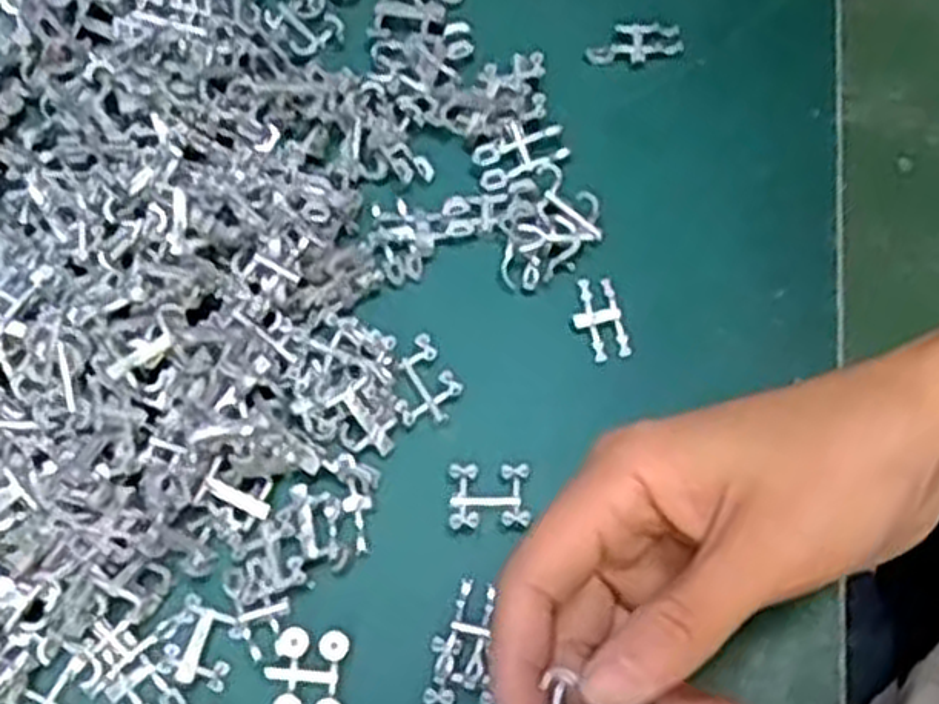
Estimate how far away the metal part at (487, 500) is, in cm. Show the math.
Opposite edges: (447, 513), (531, 513)
Real size ≈ 2.7 cm
Size in the image = 531 - 447 = 84 px
Focal length ≈ 1140 px
Depth = focal length · real size / size in the image = 1140 · 2.7 / 84 = 36.6 cm
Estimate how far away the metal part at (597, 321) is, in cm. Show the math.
Opposite edges: (583, 277), (606, 362)
Real size ≈ 3.0 cm
Size in the image = √((606 - 583)² + (362 - 277)²) = 88 px
Depth = focal length · real size / size in the image = 1140 · 3.0 / 88 = 38.9 cm
